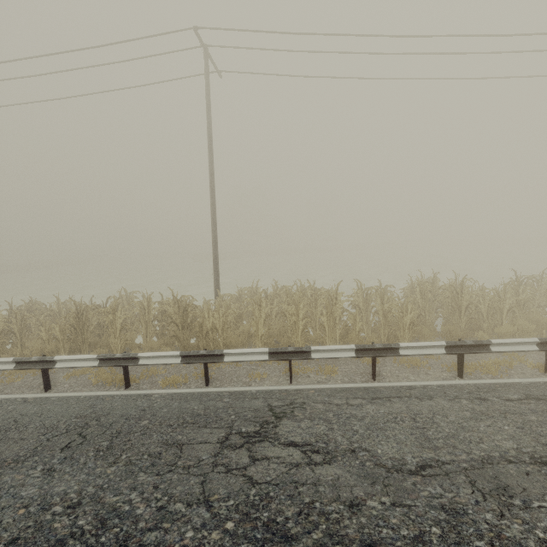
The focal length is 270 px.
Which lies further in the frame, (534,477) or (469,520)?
(534,477)

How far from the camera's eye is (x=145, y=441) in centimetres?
457

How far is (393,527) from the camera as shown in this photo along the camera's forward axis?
3.00 meters

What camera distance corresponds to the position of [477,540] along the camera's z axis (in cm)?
283

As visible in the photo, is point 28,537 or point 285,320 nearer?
point 28,537

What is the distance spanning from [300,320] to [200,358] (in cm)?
301

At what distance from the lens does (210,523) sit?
3145 mm

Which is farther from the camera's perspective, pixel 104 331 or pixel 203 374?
pixel 104 331

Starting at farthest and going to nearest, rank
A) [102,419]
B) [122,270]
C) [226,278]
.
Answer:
1. [122,270]
2. [226,278]
3. [102,419]

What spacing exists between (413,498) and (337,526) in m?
1.03

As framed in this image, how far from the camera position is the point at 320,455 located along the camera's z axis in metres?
4.07

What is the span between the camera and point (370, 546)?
2826 millimetres

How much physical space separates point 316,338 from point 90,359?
21.4 feet

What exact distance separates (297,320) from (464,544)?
5440 millimetres

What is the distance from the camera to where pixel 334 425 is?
475 cm

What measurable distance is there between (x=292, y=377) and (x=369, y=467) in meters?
3.23

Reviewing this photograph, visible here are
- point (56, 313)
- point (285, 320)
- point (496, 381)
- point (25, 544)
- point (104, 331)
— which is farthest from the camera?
point (56, 313)

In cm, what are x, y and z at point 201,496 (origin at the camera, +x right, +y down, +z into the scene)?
(-92, 285, 350)
